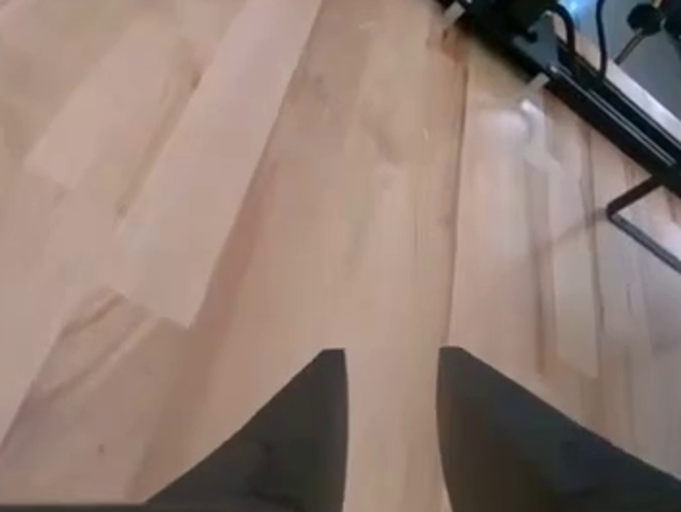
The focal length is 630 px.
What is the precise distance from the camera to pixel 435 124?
1.513 ft

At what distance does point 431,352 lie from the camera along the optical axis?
0.343 meters

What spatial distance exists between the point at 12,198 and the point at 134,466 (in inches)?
4.58

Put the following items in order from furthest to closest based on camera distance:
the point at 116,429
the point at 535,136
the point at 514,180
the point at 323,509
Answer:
the point at 535,136 > the point at 514,180 > the point at 116,429 > the point at 323,509

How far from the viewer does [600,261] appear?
50.7cm

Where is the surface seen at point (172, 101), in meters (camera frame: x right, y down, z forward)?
(-0.086, -0.079, 0.324)

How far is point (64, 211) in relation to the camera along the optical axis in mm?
259

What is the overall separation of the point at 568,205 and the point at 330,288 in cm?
28.2

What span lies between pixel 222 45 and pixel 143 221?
14.0 centimetres

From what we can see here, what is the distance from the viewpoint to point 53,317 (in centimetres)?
23.5

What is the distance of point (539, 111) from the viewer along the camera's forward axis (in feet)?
1.895

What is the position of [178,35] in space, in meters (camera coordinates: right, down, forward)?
(-0.090, -0.122, 0.350)

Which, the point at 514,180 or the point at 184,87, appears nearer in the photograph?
the point at 184,87

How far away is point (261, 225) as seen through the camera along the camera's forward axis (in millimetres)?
318

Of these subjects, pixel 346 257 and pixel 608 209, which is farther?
pixel 608 209

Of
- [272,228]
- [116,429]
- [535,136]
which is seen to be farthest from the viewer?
[535,136]

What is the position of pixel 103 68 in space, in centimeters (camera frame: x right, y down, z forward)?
(-11.6, -9.2, 30.7)

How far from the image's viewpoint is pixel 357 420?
11.56 inches

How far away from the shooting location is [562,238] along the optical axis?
489 mm

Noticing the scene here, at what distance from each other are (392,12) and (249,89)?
0.199 metres

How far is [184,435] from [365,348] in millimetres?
108

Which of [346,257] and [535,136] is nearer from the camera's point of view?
[346,257]

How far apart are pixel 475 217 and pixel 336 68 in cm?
13.8
